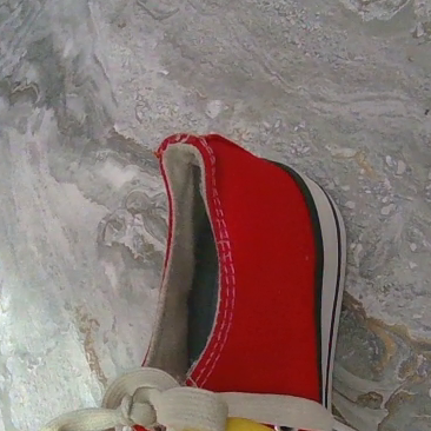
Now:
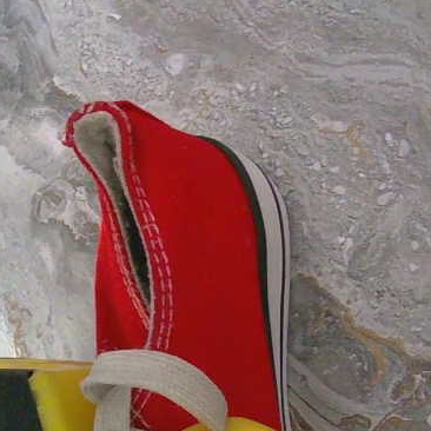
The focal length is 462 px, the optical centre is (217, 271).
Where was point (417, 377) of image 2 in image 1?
[419, 357]
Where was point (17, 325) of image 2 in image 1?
[86, 333]
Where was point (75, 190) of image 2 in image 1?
[134, 217]
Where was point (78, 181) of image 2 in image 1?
[136, 210]
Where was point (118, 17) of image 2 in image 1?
[166, 72]
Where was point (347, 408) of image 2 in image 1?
[363, 386]
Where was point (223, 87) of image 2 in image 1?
[253, 126]
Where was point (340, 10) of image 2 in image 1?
[346, 57]
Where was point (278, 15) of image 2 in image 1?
[296, 65]
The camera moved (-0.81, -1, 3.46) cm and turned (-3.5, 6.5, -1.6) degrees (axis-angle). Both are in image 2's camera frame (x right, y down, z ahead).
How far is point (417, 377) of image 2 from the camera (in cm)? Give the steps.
Match in image 1: (419, 357)
Lens distortion: small
Without the rotation = (419, 357) rotated by (3.5, -6.5, 1.6) degrees = (356, 330)
Shift in x = 356 - 417 = -61 px
Pixels from centre = 356 - 217 = 139 px
Depth = (focal length * move right - pixels from centre * move ahead) / shift = (462 * (-0.81) - 139 * 3.46) / (-61) = (-374.22 - 480.94) / (-61) = -855.16 / (-61) = 14.0 cm
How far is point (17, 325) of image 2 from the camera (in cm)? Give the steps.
Match in image 1: (86, 333)
Lens distortion: small
Without the rotation = (86, 333) rotated by (3.5, -6.5, 1.6) degrees = (27, 302)
Shift in y = 302 - 325 = -23 px
Pixels from centre = 302 - 271 = 31 px
Depth = (focal length * move down - pixels from centre * move ahead) / shift = (462 * (-1) - 31 * 3.46) / (-23) = (-462 - 107.26) / (-23) = -569.26 / (-23) = 24.8 cm
